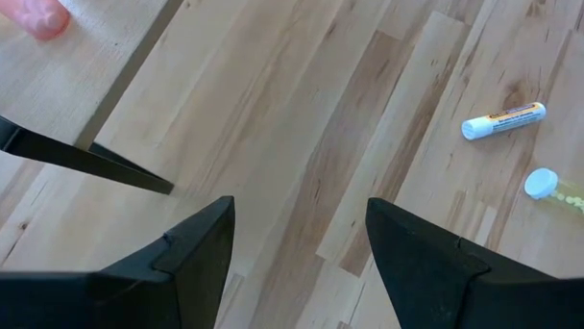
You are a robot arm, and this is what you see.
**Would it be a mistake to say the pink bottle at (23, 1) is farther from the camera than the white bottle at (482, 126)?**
yes

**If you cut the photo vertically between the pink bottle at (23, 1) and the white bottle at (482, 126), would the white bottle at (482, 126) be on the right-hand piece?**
yes

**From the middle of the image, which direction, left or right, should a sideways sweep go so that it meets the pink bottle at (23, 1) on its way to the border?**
left

